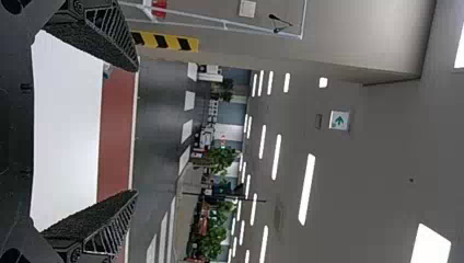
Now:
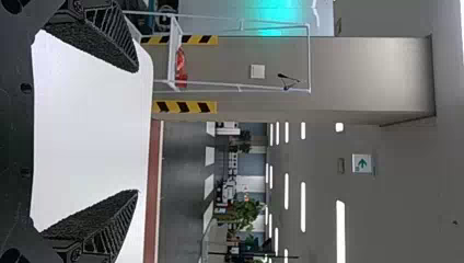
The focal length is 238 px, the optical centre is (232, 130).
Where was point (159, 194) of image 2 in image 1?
[133, 134]
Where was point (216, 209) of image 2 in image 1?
[192, 154]
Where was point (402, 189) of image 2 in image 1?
[371, 147]
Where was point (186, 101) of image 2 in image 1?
[165, 34]
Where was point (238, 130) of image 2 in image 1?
[220, 77]
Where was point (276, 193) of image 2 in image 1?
[252, 143]
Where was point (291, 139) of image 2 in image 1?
[273, 91]
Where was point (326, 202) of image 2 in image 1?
[299, 154]
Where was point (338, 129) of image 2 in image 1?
[322, 85]
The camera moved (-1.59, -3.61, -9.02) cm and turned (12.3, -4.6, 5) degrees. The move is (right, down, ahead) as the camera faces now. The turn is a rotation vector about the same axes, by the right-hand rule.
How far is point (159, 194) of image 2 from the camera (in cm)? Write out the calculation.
In image 1: (133, 134)
Lens distortion: small
Corrected for the turn = (133, 134) rotated by (-12.3, 4.6, -5) degrees = (155, 193)
Disparity in x = 155 - 159 = -4 px, too small to triangulate
Depth ≈ 295.1 cm
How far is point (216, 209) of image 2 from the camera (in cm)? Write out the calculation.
In image 1: (192, 154)
Lens distortion: small
Corrected for the turn = (192, 154) rotated by (-12.3, 4.6, -5) degrees = (215, 210)
Disparity in x = 215 - 216 = -1 px, too small to triangulate
Depth ≈ 865.3 cm
